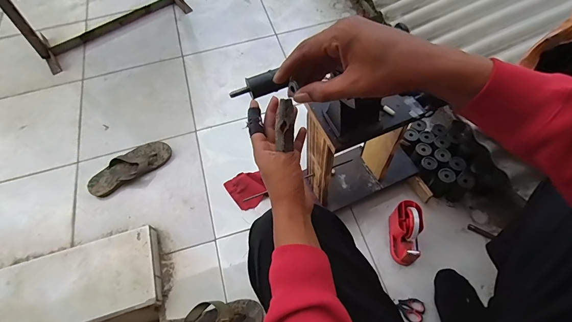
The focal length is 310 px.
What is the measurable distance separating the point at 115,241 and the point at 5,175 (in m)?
0.545

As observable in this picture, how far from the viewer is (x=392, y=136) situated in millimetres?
727

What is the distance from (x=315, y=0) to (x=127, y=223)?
122.8 centimetres

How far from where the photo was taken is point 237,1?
1.461m

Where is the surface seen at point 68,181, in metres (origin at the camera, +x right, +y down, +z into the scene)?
(-0.711, 0.068, 1.024)

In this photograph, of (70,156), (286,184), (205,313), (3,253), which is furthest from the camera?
(70,156)

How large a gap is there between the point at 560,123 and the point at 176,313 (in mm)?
832

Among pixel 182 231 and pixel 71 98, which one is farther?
pixel 71 98

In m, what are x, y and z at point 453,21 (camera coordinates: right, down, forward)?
(0.538, -0.448, 1.007)

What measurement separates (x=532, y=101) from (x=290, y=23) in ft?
4.078

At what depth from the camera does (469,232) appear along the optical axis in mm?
861

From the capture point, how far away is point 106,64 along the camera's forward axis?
4.349ft

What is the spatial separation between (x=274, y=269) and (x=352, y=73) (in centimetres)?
24.6

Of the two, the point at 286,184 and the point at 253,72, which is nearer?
the point at 286,184

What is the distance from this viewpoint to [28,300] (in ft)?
2.595

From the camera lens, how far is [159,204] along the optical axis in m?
0.959

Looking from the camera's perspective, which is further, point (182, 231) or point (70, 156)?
point (70, 156)

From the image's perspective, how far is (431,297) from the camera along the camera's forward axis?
30.87 inches

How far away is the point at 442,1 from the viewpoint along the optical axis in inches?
41.35

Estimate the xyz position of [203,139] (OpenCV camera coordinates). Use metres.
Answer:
(-0.282, -0.072, 1.071)

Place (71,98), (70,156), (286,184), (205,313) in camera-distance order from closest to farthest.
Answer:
1. (286,184)
2. (205,313)
3. (70,156)
4. (71,98)

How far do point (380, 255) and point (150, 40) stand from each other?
1.301 meters

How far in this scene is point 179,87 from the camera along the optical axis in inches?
47.44
